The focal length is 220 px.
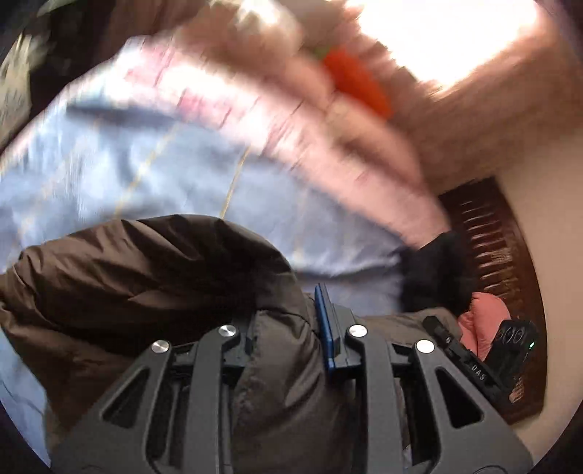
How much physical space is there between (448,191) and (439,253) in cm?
137.2

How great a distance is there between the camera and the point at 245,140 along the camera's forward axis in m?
0.45

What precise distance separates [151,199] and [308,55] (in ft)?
3.06

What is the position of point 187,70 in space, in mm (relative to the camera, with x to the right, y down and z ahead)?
(-277, -429, 433)

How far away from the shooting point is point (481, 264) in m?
1.16

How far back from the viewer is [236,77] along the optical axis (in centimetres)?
54.2

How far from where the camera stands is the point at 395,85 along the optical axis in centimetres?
93.9

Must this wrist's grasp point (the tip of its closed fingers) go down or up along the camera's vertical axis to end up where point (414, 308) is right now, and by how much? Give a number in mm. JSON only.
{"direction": "down", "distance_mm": 188}

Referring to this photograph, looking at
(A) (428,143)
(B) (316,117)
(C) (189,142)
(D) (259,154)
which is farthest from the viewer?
(A) (428,143)

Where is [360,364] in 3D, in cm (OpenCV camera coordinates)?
(2.5, 4.7, 6.7)

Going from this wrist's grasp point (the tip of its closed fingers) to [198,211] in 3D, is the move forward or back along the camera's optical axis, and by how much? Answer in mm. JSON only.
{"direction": "forward", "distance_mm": 189}

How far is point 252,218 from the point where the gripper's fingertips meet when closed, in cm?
26.1

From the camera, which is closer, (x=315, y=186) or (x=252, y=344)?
(x=252, y=344)

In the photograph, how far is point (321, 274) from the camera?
1.388 ft

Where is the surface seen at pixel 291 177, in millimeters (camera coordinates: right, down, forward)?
(-1, -122, 487)

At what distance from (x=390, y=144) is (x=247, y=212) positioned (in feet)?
2.71

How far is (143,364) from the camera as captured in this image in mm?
55

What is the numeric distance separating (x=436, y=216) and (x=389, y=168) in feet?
2.03

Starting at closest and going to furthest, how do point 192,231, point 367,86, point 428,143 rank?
1. point 192,231
2. point 367,86
3. point 428,143

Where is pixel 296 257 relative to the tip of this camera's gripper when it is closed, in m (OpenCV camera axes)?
(0.008, 0.011, 0.269)

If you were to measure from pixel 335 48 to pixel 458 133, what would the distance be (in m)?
0.97

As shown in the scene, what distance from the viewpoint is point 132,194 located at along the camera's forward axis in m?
0.26

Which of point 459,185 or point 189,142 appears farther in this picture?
point 459,185

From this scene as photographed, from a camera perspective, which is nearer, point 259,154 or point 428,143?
point 259,154

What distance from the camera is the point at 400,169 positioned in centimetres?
96.7

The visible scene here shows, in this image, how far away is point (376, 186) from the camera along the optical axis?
0.78 metres

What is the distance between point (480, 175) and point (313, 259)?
5.880ft
